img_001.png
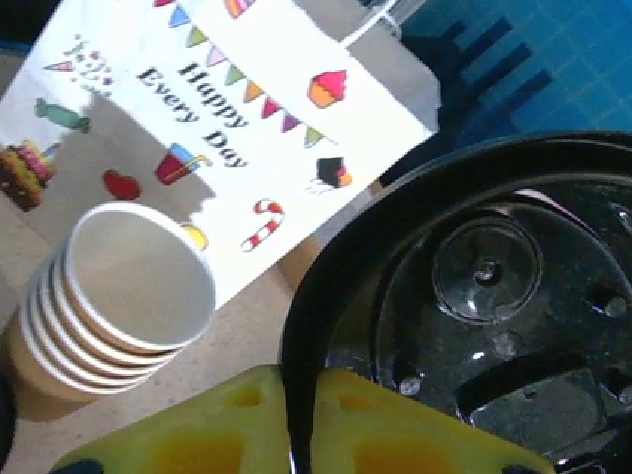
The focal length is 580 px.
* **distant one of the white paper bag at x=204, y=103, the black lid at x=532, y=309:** The white paper bag.
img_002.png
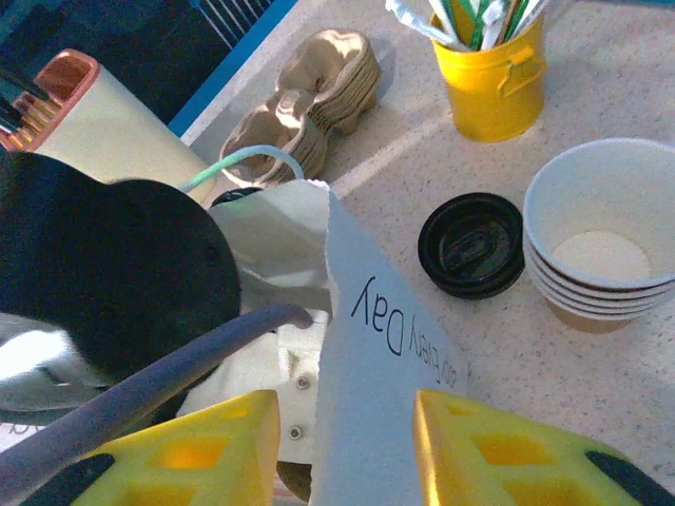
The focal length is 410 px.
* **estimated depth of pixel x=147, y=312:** 107 millimetres.
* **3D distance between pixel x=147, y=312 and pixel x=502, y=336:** 304 millimetres.
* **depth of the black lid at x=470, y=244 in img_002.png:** 359 millimetres.
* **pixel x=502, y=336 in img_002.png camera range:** 343 millimetres.
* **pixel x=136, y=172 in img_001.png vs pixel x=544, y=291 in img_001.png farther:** Pixel x=136, y=172 in img_001.png.
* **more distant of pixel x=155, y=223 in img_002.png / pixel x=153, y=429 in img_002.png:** Pixel x=155, y=223 in img_002.png.
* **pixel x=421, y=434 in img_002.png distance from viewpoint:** 86 millimetres.
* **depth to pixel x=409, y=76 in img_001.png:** 396 millimetres.
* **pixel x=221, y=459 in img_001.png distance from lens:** 73 millimetres.
